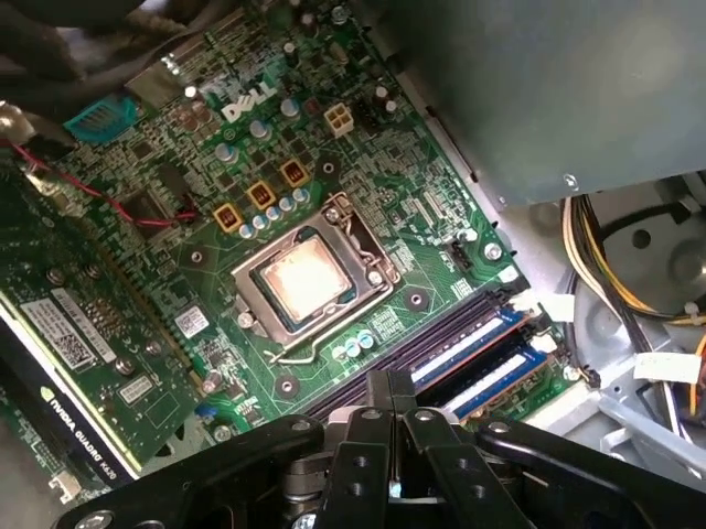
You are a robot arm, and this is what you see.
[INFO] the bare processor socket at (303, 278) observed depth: 8.0 in.
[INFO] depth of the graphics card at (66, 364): 5.4 in.
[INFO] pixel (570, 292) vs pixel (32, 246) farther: Pixel (570, 292).
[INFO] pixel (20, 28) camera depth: 4.4 in.
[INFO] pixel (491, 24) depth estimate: 5.1 in.
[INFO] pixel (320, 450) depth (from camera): 4.4 in.
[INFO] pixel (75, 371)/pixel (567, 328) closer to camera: Pixel (75, 371).
